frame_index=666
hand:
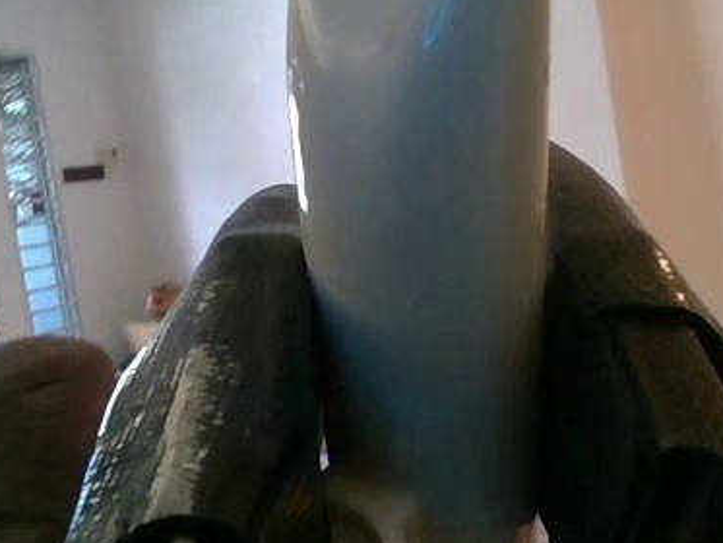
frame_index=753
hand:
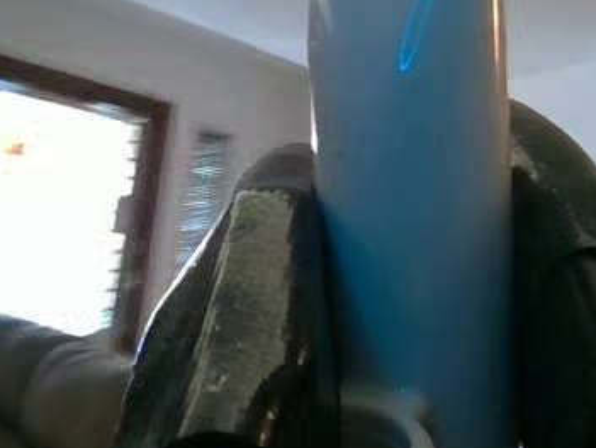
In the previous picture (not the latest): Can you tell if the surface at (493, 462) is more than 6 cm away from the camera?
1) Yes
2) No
1)
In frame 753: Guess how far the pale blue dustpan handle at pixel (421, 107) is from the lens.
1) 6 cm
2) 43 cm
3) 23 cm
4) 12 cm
1)
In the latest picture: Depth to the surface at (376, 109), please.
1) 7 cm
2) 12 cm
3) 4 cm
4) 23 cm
1)
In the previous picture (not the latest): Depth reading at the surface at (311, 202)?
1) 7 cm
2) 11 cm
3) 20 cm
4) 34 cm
1)
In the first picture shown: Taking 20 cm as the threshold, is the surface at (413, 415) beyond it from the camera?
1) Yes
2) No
2)
